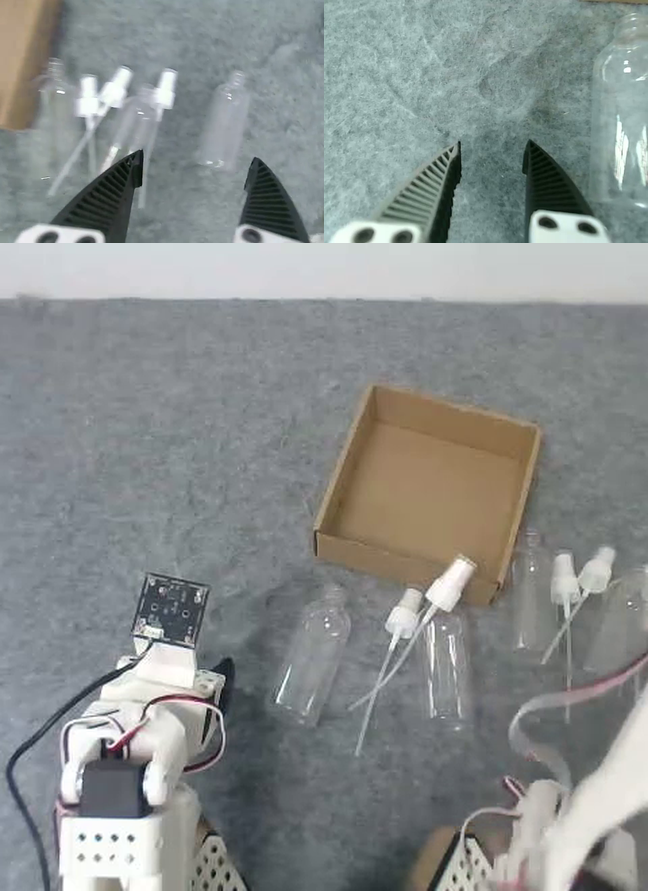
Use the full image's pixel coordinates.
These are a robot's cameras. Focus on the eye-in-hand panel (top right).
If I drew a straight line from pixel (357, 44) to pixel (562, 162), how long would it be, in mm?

168 mm.

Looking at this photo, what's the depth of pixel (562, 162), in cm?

14 cm.

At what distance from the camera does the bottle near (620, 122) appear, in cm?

13 cm.

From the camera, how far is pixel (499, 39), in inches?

6 in.

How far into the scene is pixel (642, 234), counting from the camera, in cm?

13 cm.

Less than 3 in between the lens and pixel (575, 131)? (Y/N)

N.

